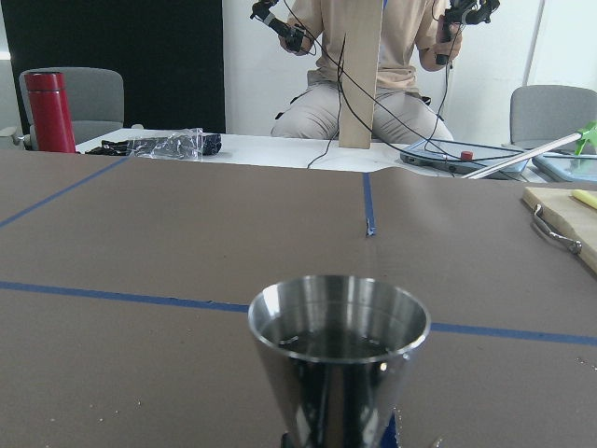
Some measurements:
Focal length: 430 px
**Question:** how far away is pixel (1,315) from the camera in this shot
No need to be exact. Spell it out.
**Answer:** Thirty-three centimetres

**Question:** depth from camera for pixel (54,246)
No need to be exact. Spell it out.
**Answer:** Forty-three centimetres

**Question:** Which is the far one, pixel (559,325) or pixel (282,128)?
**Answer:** Pixel (282,128)

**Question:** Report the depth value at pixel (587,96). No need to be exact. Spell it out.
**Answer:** Two hundred two centimetres

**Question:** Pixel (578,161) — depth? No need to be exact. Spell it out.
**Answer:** One hundred eleven centimetres

